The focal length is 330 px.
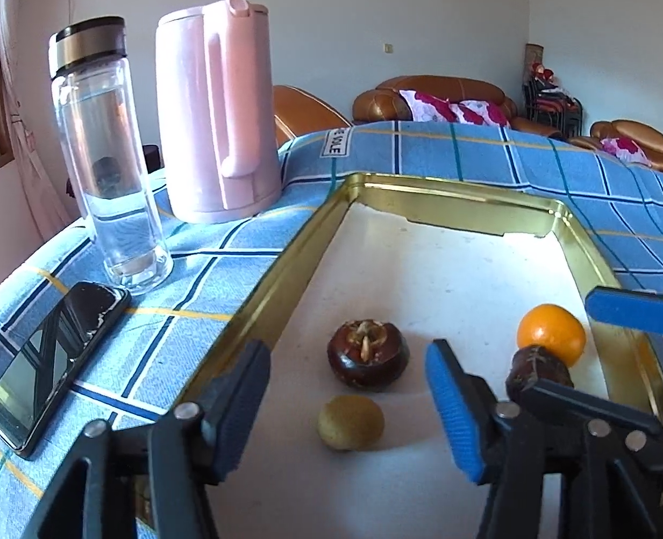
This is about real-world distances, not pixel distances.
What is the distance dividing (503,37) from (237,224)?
432.5cm

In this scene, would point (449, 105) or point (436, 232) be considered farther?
point (449, 105)

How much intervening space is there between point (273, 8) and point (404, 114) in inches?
51.27

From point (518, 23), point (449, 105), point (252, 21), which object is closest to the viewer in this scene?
point (252, 21)

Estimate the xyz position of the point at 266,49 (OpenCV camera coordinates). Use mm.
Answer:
(-71, -231, 286)

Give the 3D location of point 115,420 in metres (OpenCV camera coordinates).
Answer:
(-0.120, 0.083, 0.138)

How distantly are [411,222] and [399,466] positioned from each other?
216mm

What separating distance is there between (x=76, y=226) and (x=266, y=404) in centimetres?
31.1

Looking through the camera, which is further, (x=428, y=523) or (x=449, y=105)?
(x=449, y=105)

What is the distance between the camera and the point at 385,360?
0.475 ft

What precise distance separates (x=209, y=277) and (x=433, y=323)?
0.168 meters

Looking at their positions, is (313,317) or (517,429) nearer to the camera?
(517,429)

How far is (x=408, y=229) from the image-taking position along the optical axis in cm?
28.0

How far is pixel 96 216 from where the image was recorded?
19.8 cm

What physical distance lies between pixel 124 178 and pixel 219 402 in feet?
0.653

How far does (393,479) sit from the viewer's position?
11.4 cm

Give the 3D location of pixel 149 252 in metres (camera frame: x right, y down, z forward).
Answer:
(-0.147, -0.013, 0.237)

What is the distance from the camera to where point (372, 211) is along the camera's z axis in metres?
0.291

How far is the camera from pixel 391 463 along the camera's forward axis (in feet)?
0.394

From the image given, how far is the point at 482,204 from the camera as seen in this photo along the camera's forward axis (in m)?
0.258

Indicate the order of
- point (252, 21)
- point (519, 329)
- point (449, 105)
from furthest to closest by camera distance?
point (449, 105) > point (252, 21) > point (519, 329)

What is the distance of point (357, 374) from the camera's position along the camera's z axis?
14.4 cm

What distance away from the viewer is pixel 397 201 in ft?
0.935
